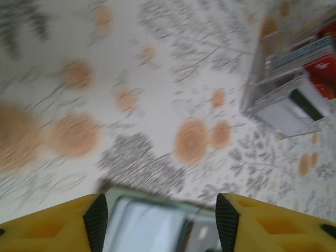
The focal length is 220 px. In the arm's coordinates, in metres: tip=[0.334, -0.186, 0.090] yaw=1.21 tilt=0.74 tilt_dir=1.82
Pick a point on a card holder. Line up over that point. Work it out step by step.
Card holder: at (284, 106)
Where the gripper would land: (96, 167)
Offset right in the image ≈ 0.198 m
Offset up in the image ≈ 0.041 m
Image right, in the arm's axes = (cos(yaw), sin(yaw)) = (cos(1.21), sin(1.21)) = (0.353, 0.936)
Image up, in the arm's axes = (-sin(yaw), cos(yaw)) = (-0.936, 0.353)
Move = offset right × image right + offset up × image up = 0.198 × (0.353, 0.936) + 0.041 × (-0.936, 0.353) = (0.032, 0.200) m
Goal = tip + move = (0.334, -0.186) + (0.032, 0.200) = (0.366, 0.014) m
Distance to move = √(0.032² + 0.200²) = 0.203 m
Already lined up (within 0.02 m)? 0.203 ≥ 0.02, so no
